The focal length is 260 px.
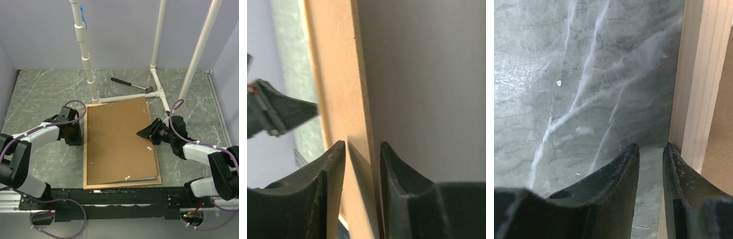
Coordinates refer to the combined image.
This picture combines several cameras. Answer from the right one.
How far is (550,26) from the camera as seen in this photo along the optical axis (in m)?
0.113

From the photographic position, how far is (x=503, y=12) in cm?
10.8

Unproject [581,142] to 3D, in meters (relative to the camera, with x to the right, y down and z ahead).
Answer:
(-0.017, 0.012, 0.145)

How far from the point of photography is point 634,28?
0.116 meters

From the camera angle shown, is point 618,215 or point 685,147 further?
point 685,147

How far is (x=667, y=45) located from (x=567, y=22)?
0.152 feet

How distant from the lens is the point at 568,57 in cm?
12.0

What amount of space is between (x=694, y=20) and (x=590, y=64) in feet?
0.167

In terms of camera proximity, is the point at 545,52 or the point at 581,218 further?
the point at 545,52

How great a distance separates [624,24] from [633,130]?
0.057 metres

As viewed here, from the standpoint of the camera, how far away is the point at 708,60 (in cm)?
11.1

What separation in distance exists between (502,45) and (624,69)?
0.052 meters

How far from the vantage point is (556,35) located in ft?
0.376

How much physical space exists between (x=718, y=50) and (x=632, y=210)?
0.091m

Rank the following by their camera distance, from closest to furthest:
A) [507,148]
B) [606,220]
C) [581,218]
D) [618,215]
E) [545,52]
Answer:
[581,218], [606,220], [618,215], [545,52], [507,148]

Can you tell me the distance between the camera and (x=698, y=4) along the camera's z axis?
0.103 meters

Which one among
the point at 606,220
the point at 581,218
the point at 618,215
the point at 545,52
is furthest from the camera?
the point at 545,52

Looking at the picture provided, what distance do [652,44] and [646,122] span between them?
4.4 centimetres

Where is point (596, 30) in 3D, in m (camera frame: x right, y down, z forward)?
(-0.007, -0.039, 0.115)

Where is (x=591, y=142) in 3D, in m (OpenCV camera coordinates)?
(-0.011, 0.013, 0.146)

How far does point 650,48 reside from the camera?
122mm

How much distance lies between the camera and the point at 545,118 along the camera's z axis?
0.135 m

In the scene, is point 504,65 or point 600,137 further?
point 600,137
